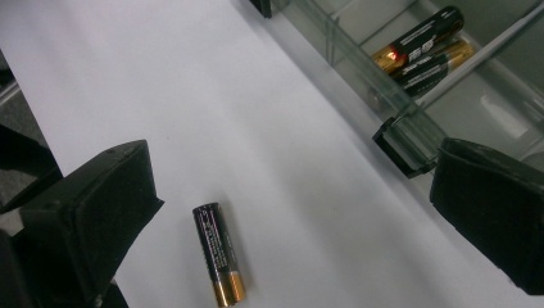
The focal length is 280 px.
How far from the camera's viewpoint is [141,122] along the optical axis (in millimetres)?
168

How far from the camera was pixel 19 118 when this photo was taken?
0.92 meters

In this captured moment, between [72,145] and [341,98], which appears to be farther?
[72,145]

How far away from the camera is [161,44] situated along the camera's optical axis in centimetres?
17.5

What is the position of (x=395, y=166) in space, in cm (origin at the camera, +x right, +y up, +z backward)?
(6.2, -0.6, -13.9)

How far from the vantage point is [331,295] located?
0.13m

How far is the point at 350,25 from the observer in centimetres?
15.3

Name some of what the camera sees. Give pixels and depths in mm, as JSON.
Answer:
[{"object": "black latch", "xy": [411, 145], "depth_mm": 111}]

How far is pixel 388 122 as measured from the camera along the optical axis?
0.12m

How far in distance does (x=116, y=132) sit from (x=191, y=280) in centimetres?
9.9

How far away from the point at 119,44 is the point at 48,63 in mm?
54

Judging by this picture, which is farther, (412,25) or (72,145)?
(72,145)

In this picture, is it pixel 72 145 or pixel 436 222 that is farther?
pixel 72 145

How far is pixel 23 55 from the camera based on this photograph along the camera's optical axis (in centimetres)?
19.2

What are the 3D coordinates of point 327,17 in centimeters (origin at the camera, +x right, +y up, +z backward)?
(2.3, 5.6, -11.4)

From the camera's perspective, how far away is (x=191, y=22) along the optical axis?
17.4cm

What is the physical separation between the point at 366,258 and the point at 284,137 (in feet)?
0.24

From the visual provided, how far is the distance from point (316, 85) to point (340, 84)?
0.01 meters
